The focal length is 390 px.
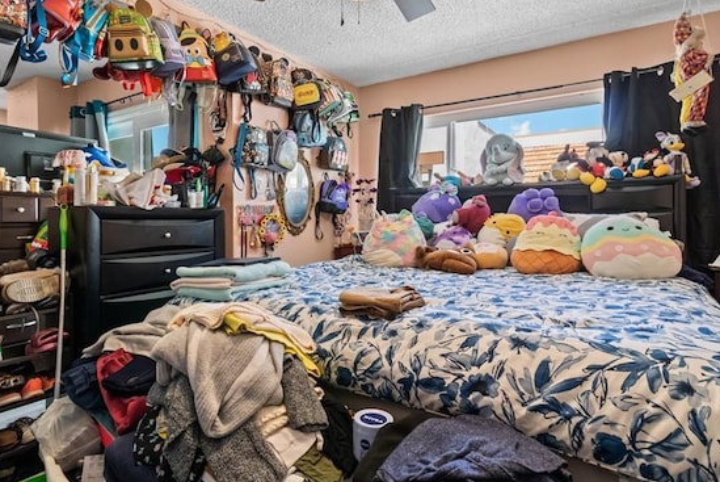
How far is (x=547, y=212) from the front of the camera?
8.71 feet

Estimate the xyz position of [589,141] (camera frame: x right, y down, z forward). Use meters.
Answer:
(1.84, -0.80, 3.13)

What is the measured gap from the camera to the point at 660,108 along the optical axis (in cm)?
271

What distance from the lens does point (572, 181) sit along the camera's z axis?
2.80 metres

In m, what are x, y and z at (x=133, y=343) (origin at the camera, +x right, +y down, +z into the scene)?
(-0.81, 0.36, 1.41)

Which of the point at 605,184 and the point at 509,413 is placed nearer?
the point at 509,413

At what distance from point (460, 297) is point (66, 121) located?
3660 mm

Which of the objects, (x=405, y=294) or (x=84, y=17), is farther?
(x=84, y=17)

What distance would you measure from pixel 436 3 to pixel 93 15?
196 centimetres

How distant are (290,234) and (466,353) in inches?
102

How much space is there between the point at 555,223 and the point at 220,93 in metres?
2.36

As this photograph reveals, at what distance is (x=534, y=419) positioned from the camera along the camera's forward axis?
35.7 inches

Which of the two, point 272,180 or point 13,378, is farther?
point 272,180

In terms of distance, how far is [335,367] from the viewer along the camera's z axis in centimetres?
122

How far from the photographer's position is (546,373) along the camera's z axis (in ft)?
3.03

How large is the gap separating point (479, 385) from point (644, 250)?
1414mm

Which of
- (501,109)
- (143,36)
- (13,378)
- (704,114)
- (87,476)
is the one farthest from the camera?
(501,109)

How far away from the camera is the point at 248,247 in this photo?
3.03m

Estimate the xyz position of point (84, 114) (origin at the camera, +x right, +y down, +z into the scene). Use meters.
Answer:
(-2.26, -1.04, 3.21)

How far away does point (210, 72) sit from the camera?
7.93 feet

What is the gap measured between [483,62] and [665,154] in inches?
63.3

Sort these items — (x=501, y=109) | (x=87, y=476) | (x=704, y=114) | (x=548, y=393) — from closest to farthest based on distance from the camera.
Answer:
(x=548, y=393), (x=87, y=476), (x=704, y=114), (x=501, y=109)

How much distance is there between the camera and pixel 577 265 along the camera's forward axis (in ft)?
6.85
